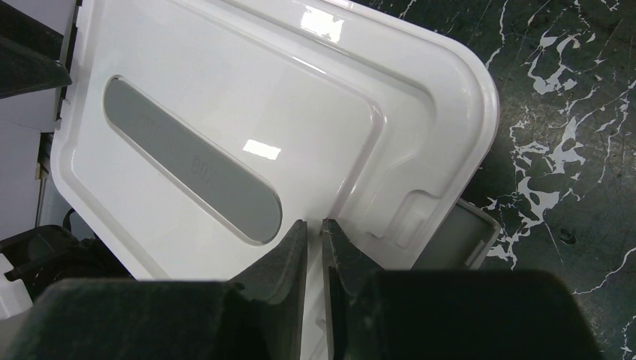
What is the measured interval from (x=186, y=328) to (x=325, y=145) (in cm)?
12.2

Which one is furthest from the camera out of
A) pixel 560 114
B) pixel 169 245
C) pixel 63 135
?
pixel 63 135

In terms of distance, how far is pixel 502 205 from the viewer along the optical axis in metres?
0.249

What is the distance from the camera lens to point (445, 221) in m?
0.156

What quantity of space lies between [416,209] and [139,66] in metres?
0.193

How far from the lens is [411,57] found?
12.8 cm

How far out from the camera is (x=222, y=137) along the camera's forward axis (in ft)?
0.581

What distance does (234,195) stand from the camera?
0.175 meters

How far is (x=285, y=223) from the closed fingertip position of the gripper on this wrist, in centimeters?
1.4

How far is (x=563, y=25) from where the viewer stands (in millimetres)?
222

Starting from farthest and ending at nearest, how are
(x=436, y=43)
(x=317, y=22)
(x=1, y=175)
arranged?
(x=1, y=175), (x=317, y=22), (x=436, y=43)

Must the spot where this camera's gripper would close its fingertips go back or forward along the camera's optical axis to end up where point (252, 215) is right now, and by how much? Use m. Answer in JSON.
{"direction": "forward", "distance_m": 0.021}

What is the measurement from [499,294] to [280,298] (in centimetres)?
4.3

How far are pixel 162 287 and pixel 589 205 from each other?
10.93 inches

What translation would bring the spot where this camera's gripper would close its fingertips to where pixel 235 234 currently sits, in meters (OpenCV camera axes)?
(-0.038, 0.010, 0.028)

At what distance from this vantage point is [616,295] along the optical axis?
21.9cm

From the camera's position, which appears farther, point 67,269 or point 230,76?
point 67,269

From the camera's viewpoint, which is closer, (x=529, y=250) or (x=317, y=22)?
(x=317, y=22)

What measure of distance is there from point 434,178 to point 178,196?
148mm

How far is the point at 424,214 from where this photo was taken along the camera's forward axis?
131mm

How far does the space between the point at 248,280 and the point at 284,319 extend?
1.3 cm

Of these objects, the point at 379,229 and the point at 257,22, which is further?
the point at 257,22

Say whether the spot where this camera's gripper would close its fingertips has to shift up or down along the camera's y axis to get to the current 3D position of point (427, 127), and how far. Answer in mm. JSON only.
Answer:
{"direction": "up", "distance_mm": 40}

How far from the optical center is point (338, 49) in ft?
0.468

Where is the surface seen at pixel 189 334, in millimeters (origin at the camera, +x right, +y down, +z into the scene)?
(-12, 14, 31)

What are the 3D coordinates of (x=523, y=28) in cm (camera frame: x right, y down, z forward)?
(14.9, -11.2, 23.3)

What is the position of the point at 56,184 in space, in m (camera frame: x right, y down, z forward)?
(-0.213, 0.001, 0.261)
